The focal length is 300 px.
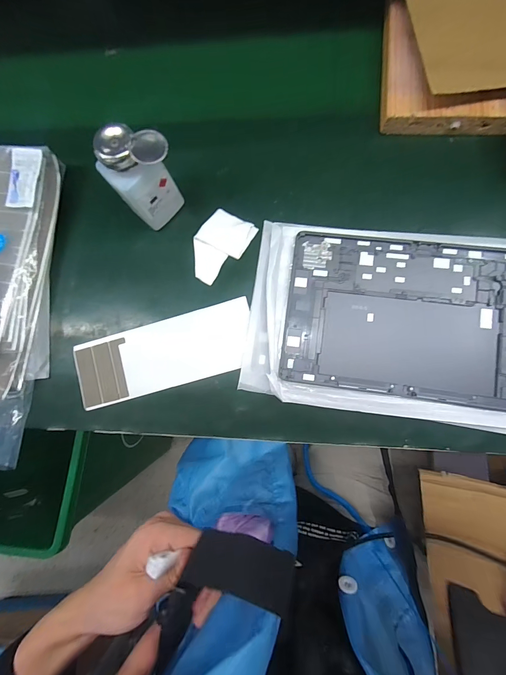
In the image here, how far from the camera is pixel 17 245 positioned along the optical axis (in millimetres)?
353

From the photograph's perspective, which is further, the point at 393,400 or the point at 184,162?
the point at 184,162

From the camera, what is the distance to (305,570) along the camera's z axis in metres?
0.371

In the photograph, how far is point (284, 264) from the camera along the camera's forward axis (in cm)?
34.1

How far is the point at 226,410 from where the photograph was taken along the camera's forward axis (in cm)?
34.3

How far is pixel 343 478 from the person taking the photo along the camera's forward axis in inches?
18.34

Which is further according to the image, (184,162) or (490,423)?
(184,162)

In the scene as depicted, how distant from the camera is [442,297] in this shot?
318 mm

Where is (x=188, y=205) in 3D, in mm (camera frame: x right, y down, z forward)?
(-80, -164, 370)

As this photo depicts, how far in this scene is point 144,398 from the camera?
35.1cm

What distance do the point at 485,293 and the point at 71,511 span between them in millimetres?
664

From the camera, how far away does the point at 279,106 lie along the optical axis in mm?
388

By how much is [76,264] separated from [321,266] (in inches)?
11.97

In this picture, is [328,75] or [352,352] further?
[328,75]

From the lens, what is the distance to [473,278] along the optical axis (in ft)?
1.045

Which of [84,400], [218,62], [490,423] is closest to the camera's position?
[490,423]

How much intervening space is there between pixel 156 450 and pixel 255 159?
2.810ft

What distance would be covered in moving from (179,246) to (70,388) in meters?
0.216

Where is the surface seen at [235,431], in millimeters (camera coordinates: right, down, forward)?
(-20, 107, 338)

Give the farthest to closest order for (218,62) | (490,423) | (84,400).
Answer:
(218,62), (84,400), (490,423)

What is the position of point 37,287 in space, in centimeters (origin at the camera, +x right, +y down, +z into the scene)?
(-26.0, -6.0, 36.0)

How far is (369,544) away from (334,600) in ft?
0.289

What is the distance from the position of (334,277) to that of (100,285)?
28.2 cm
